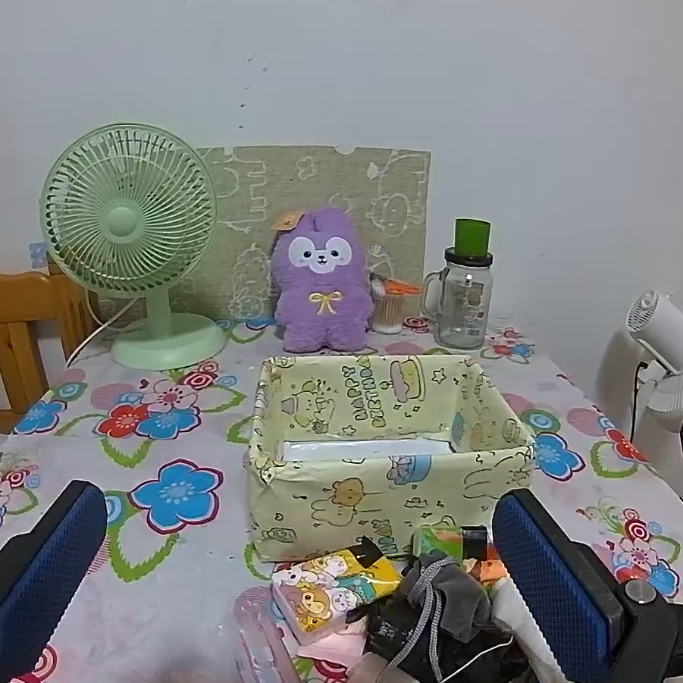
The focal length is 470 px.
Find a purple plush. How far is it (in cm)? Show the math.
Position in the image: (319, 268)
Opposite edges: (276, 284), (368, 277)
Size in the image = sqrt((368 - 276)^2 + (284 - 277)^2) = 92 px
Physical size: about 13.2 cm
Distance from the camera = focal length * physical size / size in the image = 470 * 13.2 / 92 = 67.4 cm
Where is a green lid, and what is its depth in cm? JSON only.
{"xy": [471, 240], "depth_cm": 60.6}
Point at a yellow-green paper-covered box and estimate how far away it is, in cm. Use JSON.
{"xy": [311, 504], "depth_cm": 28.4}
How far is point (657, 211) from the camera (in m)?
0.706
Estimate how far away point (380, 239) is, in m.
0.736
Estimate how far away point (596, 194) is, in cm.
69.9
